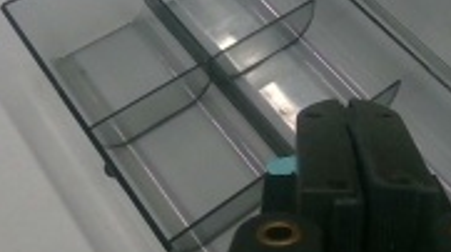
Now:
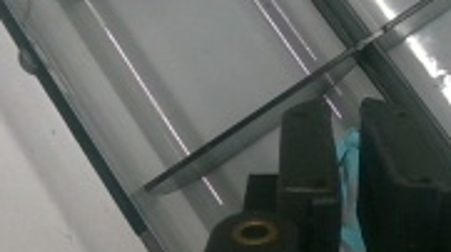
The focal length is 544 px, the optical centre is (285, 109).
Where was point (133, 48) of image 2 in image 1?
[156, 174]
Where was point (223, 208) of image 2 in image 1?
out of view
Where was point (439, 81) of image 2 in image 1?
hidden
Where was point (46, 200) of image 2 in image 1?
out of view
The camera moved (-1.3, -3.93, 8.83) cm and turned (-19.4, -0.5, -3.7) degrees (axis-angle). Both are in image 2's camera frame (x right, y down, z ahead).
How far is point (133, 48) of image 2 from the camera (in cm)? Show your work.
Same point in image 1: (156, 174)
Lens distortion: small
Without the rotation = (156, 174) rotated by (19.4, 0.5, 3.7) degrees = (161, -21)
Shift in y = -21 - 48 = -69 px
Pixels from centre = -21 - 109 = -130 px
Depth = (focal length * move down - pixels from centre * move ahead) / shift = (544 * (-3.93) - (-130) * 8.83) / (-69) = (-2137.92 - (-1147.9)) / (-69) = -990.02 / (-69) = 14.3 cm
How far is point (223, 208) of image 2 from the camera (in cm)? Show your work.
Same point in image 1: out of view, so can't triangulate
Depth ~ 13.7 cm
